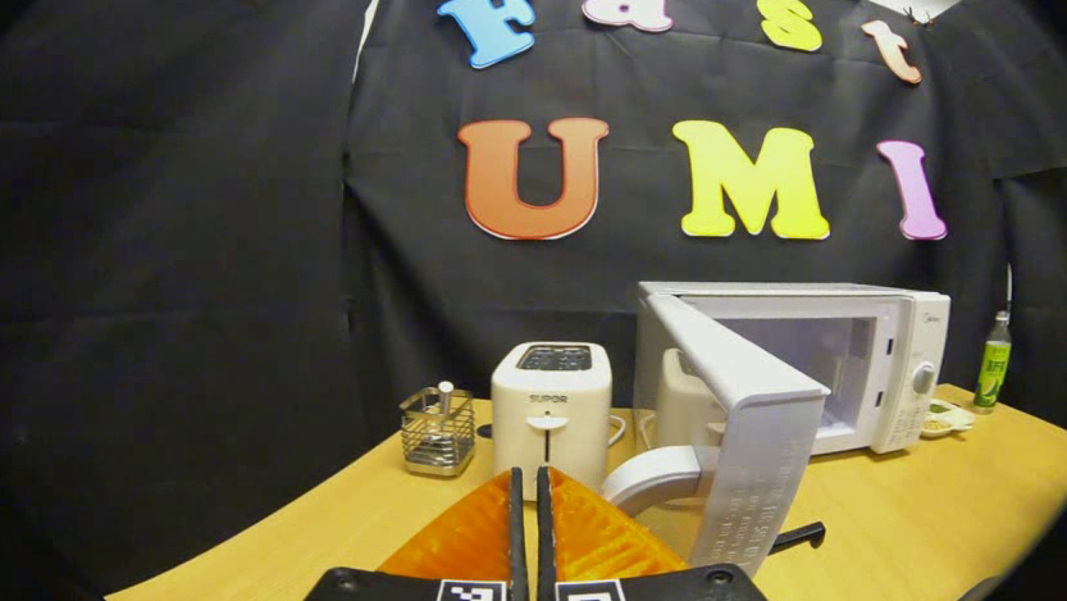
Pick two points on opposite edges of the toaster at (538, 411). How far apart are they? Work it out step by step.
Actual size ≈ 11.6 cm
Edge pixels: (492, 408), (608, 417)
Apparent size = sqrt((608 - 492)^2 + (417 - 408)^2) = 116 px
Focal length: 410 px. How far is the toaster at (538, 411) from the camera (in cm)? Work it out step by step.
Depth = focal length * actual size / apparent size = 410 * 11.6 / 116 = 41.0 cm
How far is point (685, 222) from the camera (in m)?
0.80
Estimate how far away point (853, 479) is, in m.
0.34
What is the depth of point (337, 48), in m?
0.74
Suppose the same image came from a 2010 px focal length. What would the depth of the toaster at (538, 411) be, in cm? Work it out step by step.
Depth = focal length * actual size / apparent size = 2010 * 11.6 / 116 = 201.0 cm
